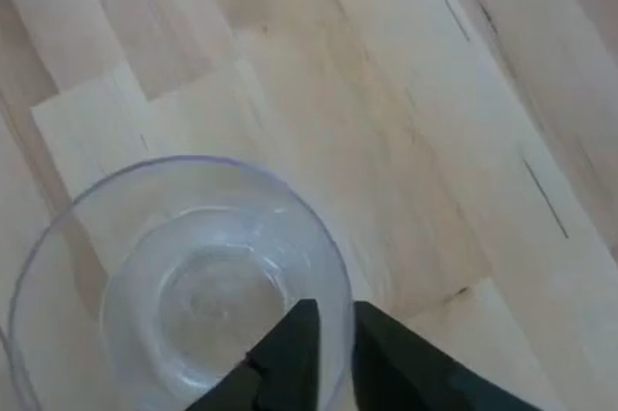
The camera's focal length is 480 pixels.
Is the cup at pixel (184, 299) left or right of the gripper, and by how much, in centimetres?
The lateral move that lines the hand up with the cup at pixel (184, 299) is 5.0 centimetres left.
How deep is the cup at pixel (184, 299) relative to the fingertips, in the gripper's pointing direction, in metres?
Counting only the direction the gripper points, the cup at pixel (184, 299) is ahead of the jaw tips by 0.064 metres.
